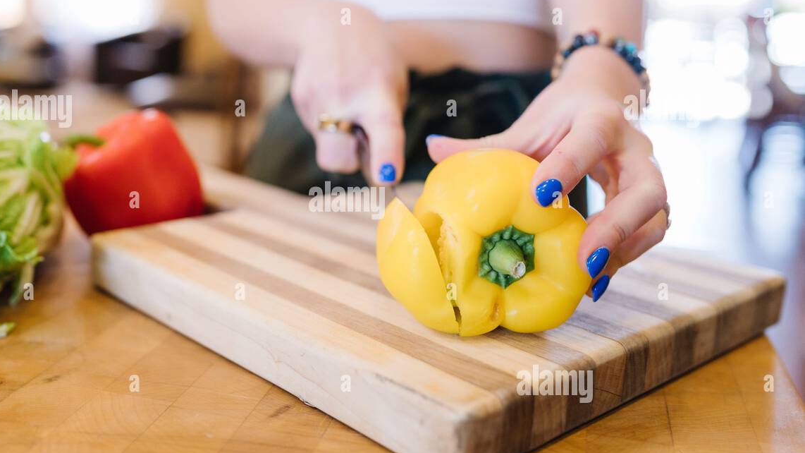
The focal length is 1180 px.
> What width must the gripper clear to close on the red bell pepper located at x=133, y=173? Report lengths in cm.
My estimate is 8.2 cm.
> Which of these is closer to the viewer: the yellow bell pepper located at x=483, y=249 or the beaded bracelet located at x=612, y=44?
The yellow bell pepper is closer.
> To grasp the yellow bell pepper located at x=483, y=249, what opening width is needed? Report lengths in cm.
Probably around 9.5 cm.
